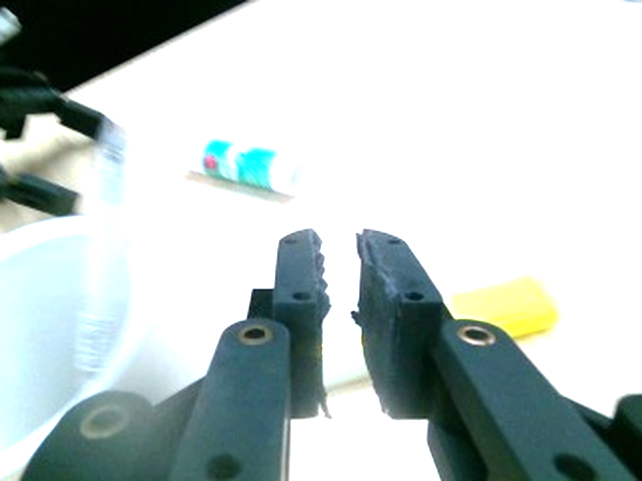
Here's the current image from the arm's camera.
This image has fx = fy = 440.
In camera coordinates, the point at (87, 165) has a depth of 35.5 cm.
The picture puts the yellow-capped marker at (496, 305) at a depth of 18.8 cm.
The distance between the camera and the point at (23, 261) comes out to 14.7 cm.
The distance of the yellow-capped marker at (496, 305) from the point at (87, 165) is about 33.0 cm.
